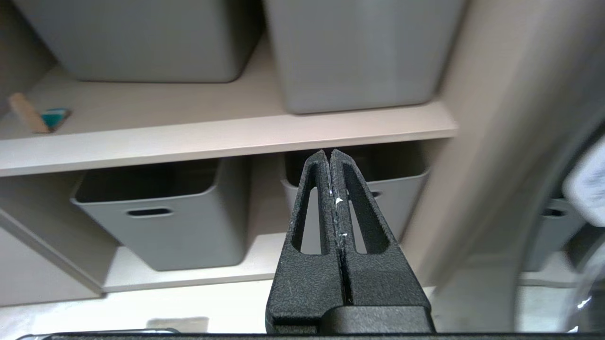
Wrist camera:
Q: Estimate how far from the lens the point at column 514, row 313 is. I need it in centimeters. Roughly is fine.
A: 34cm or so.
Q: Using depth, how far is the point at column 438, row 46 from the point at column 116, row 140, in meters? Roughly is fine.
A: Somewhere around 0.48m.
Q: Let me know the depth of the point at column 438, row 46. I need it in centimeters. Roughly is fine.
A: 40cm from the camera.
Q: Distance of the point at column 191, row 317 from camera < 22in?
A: No
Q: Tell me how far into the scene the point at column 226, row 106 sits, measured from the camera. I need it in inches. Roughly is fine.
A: The depth is 20in.
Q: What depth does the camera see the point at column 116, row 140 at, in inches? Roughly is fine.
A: Somewhere near 18in.
